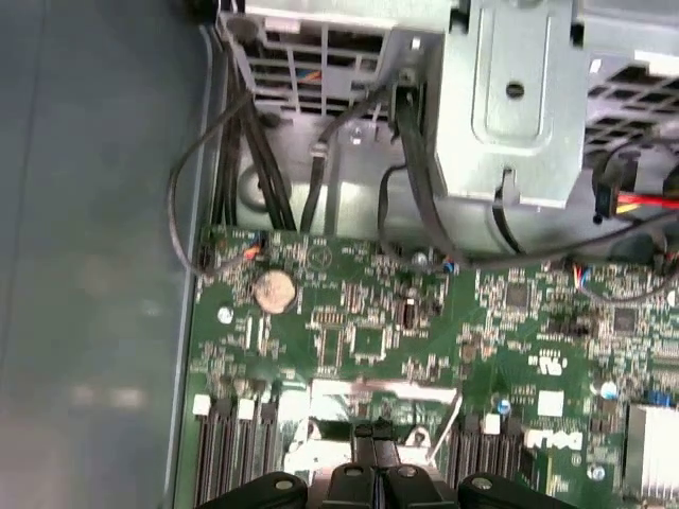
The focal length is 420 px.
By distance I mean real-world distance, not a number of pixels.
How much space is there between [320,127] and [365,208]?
0.169ft

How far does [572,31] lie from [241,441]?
21.8 centimetres

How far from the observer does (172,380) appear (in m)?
0.197

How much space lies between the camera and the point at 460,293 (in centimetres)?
21.4

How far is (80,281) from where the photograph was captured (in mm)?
117

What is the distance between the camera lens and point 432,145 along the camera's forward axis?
13.6 cm

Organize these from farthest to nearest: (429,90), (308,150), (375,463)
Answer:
(308,150)
(429,90)
(375,463)

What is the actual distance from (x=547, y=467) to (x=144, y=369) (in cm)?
18.2

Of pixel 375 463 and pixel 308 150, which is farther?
pixel 308 150

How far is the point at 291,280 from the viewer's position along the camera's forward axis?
8.07 inches

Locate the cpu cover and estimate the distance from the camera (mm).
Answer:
(404, 390), 211 mm

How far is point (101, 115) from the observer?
0.119 meters

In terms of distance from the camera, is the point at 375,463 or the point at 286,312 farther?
the point at 286,312

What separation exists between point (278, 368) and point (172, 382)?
5.0 centimetres

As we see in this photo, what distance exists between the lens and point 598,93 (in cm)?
16.6

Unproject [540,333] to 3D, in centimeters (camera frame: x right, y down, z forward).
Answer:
(10.4, 3.7, 21.5)

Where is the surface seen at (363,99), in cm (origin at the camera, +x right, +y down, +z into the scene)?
(1.2, -7.5, 19.4)

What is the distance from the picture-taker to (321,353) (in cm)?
21.0
